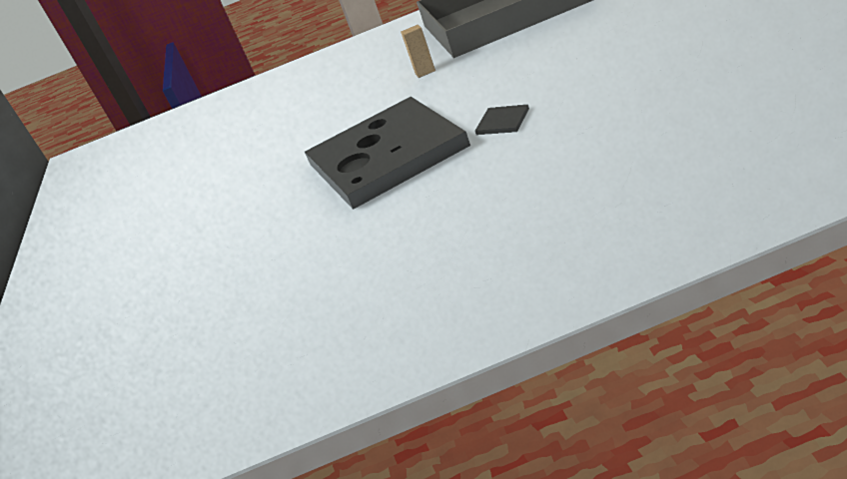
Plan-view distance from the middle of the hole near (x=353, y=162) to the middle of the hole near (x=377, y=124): 0.09 metres
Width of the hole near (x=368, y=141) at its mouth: 0.03 metres
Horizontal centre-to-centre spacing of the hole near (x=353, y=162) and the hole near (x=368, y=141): 0.05 metres
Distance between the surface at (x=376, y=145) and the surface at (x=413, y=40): 0.21 metres
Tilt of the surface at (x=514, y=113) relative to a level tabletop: 0 degrees
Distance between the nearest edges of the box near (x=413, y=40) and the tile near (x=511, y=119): 0.18 metres
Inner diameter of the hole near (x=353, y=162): 0.04 metres
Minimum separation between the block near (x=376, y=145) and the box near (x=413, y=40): 0.09 metres
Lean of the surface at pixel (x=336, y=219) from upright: 90 degrees
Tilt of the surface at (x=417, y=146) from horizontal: 0 degrees
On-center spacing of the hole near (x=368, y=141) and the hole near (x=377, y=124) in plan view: 0.04 metres
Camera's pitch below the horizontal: 34 degrees
